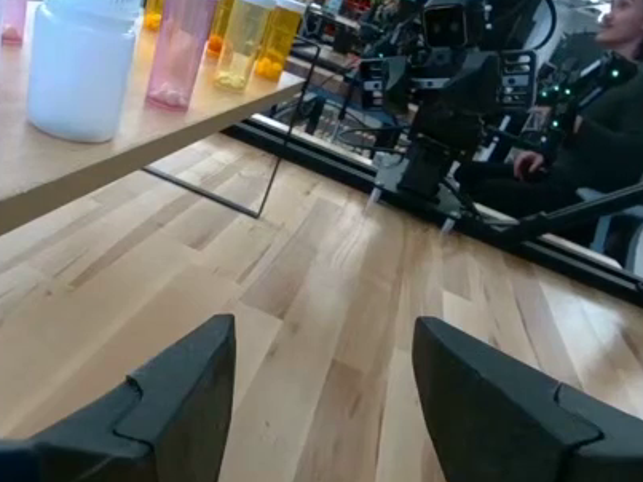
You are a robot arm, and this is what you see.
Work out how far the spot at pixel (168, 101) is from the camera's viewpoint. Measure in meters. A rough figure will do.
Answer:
0.25 m
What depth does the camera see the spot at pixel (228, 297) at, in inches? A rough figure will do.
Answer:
15 in
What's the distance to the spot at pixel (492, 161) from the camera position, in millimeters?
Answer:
718 mm
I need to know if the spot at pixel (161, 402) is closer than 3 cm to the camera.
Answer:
no
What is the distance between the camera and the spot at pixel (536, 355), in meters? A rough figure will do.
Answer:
0.49 m
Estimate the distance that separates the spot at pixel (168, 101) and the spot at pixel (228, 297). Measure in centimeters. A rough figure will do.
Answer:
18 cm
